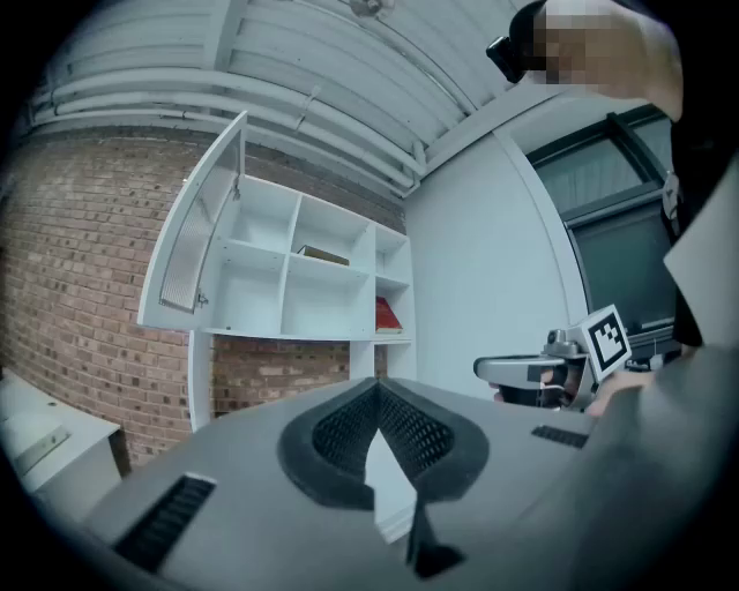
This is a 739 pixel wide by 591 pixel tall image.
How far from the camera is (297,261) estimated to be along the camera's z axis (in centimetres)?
69.0

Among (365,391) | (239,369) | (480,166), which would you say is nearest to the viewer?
(365,391)

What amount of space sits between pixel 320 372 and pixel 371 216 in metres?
1.216

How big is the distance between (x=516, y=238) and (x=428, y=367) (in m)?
1.010

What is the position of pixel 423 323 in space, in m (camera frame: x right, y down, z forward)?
(0.370, 0.220, 1.267)

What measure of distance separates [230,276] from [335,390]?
86.4cm

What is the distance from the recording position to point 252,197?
67.3 cm

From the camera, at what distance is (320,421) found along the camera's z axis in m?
0.058

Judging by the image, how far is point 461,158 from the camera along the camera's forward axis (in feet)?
3.811

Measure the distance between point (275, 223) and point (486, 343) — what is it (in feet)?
4.462

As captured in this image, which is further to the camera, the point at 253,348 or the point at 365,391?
the point at 253,348

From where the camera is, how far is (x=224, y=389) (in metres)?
0.602

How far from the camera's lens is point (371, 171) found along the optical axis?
131.6 cm

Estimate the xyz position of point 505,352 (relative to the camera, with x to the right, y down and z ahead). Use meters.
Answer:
(0.716, 0.319, 0.795)

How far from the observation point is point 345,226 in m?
0.963

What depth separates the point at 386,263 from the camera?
1204 millimetres

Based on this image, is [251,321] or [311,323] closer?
[251,321]

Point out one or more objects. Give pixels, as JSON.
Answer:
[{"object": "door", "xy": [196, 238]}]
